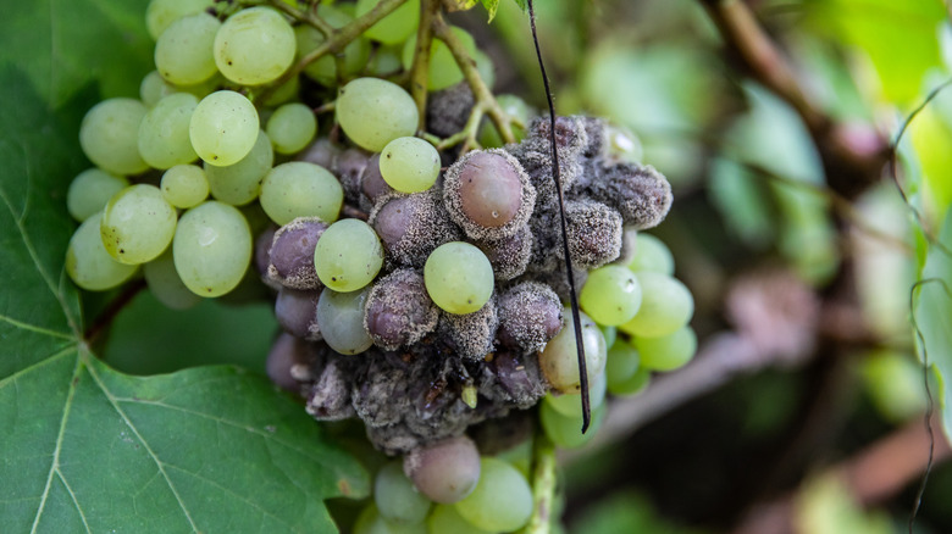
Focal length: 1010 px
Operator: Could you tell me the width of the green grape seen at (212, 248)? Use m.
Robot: 0.014 metres.
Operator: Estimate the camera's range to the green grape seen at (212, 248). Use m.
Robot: 0.180 metres.
